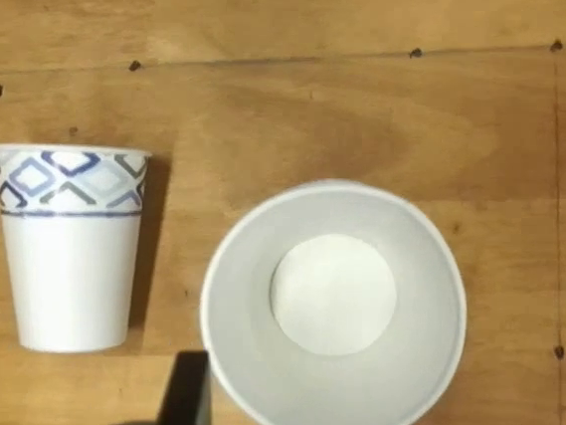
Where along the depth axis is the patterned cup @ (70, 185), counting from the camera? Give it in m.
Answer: 0.320 metres.
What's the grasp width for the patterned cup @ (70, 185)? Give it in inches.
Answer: 2.3 inches.
